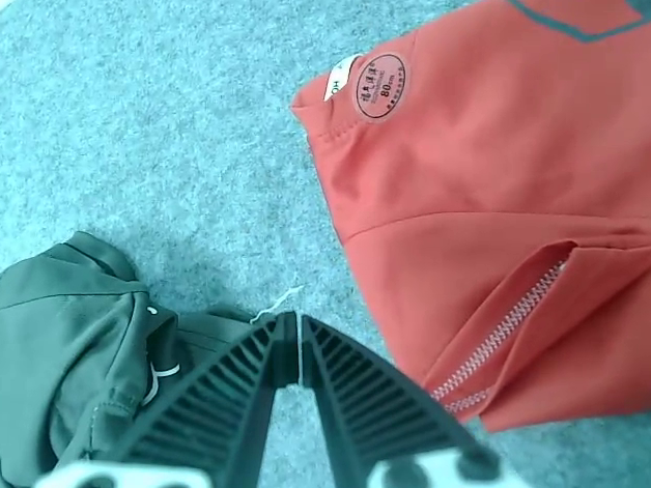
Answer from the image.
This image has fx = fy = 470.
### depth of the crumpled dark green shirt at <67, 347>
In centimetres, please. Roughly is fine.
20

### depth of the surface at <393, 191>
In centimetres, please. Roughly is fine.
22

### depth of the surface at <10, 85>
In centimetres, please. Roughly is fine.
39

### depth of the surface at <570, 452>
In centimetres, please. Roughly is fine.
19

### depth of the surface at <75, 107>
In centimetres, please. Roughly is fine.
35

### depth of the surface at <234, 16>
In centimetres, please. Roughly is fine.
31

